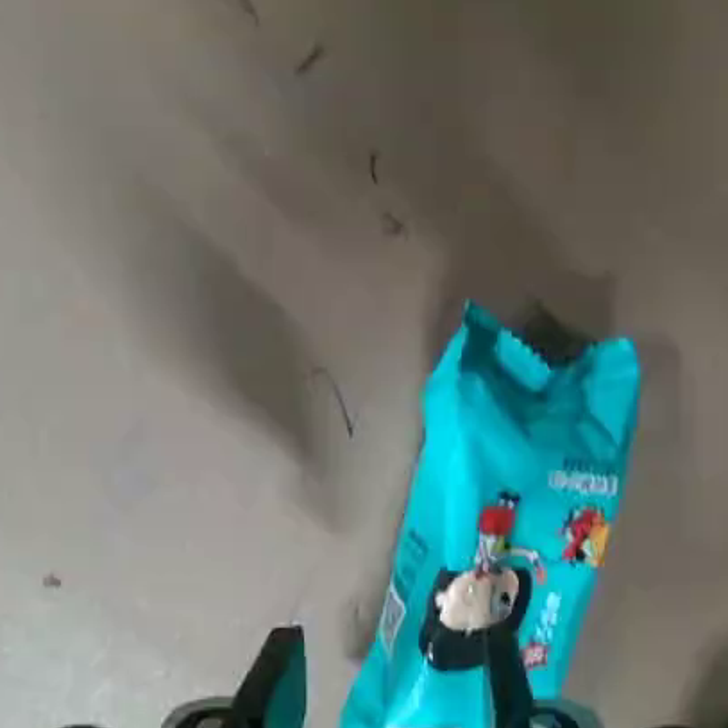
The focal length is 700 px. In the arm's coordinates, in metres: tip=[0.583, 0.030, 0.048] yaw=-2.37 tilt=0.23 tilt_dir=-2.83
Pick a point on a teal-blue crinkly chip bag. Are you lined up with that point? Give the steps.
Teal-blue crinkly chip bag: pixel (498, 582)
Spot straight below the gripper: (383, 609)
Offset right in the image: about 0.026 m
Offset up in the image: about 0.012 m
Image right, in the arm's axes = (cos(yaw), sin(yaw)) = (cos(-2.37), sin(-2.37)) = (-0.717, -0.697)
Image up, in the arm's axes = (-sin(yaw), cos(yaw)) = (0.697, -0.717)
Move = offset right * image right + offset up * image up = 0.026 * (-0.717, -0.697) + 0.012 * (0.697, -0.717) = (-0.010, -0.027) m
New position = tip + move = (0.583, 0.030) + (-0.010, -0.027) = (0.573, 0.003) m
Length of the move = sqrt((-0.010)^2 + (-0.027)^2) = 0.029 m
Lined up (within 0.02 m)? 0.029 >= 0.02, so no
